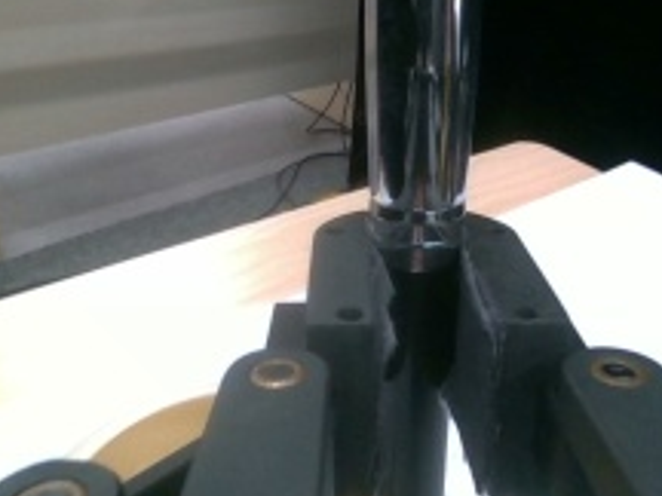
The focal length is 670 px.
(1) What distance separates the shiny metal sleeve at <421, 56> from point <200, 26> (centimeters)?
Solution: About 153.5 centimeters, straight-line.
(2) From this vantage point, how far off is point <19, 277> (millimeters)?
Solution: 1445 millimeters.
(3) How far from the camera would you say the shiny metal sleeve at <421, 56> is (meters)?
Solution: It's 0.075 meters away.
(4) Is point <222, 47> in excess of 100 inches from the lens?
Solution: No.
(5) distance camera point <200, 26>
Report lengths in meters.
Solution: It's about 1.500 meters away.
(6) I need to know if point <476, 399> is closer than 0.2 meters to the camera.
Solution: Yes.
